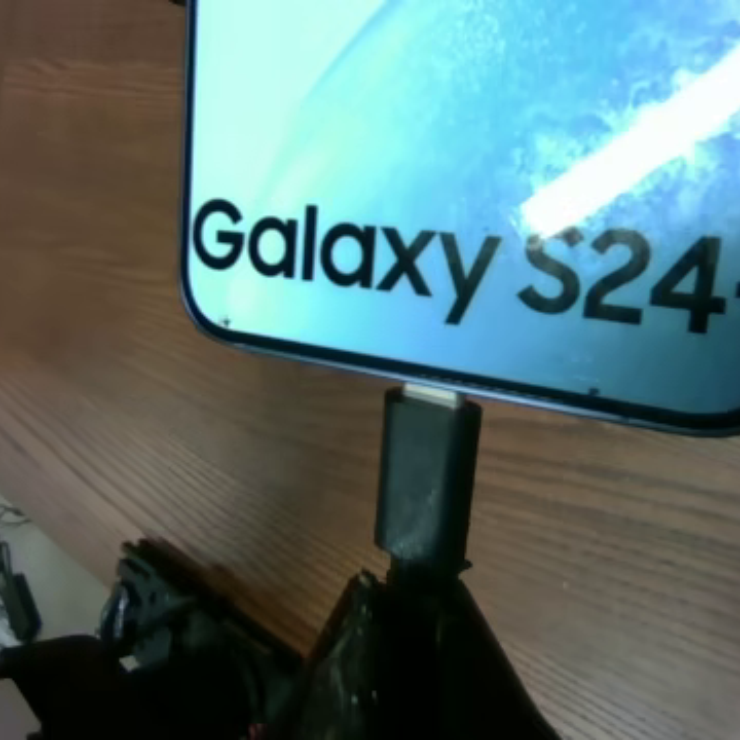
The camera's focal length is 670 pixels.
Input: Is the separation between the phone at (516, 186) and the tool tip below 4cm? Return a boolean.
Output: False
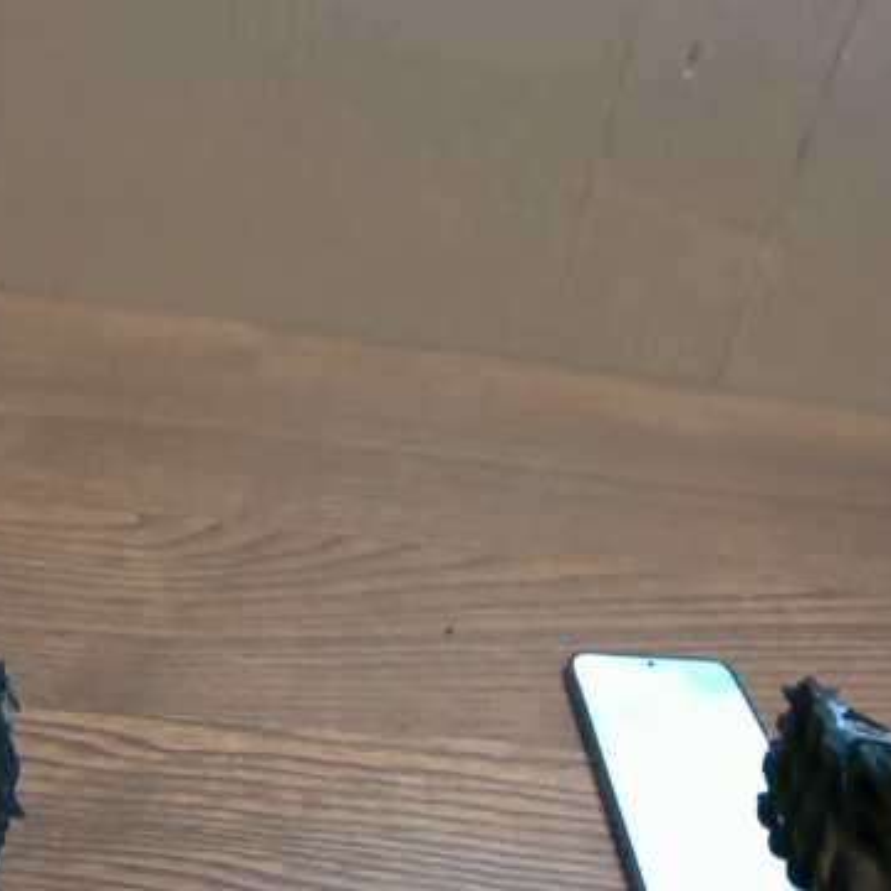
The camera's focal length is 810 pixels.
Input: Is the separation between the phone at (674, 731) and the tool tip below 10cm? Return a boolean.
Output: False
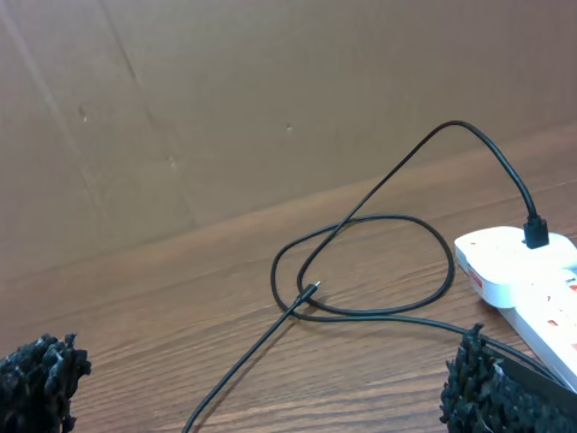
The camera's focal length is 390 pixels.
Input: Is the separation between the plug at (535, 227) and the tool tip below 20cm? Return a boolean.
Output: False
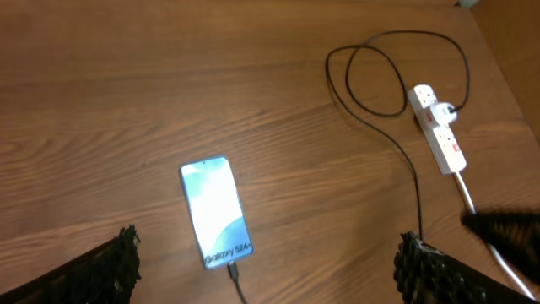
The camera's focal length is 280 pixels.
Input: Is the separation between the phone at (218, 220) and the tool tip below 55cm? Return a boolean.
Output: True
